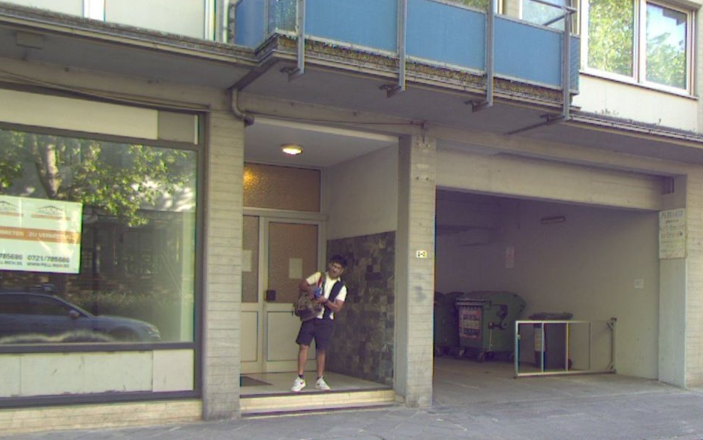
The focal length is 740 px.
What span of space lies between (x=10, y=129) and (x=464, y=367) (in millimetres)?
8035

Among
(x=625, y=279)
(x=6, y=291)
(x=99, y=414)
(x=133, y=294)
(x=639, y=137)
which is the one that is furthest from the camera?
(x=6, y=291)

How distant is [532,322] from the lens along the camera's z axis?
14.1 m

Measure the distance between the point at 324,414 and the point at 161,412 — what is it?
1793 mm

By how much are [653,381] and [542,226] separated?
14.6 feet

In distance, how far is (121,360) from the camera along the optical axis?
7.91 metres

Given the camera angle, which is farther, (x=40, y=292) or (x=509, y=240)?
(x=40, y=292)

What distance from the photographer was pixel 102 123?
26.3 ft

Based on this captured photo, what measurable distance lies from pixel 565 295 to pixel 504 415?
20.5 ft

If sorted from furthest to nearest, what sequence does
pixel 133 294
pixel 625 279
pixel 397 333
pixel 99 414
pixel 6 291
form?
pixel 6 291, pixel 625 279, pixel 133 294, pixel 397 333, pixel 99 414

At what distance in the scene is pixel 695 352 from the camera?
38.6 feet

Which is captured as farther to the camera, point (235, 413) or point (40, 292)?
point (40, 292)

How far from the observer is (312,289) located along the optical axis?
355 inches

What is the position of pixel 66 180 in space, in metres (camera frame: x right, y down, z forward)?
(-4.28, -0.54, 11.61)

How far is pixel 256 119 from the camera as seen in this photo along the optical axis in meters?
9.07

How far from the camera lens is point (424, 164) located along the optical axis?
9.63 m

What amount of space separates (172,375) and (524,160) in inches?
235

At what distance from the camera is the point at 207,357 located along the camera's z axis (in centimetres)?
822

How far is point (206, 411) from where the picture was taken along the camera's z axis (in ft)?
26.7

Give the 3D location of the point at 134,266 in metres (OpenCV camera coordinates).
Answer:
(-3.31, 0.71, 11.61)

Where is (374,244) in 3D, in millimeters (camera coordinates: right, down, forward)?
(327, 324, 9993)

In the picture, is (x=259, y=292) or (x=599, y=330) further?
(x=599, y=330)

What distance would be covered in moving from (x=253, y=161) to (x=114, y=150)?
2715 mm
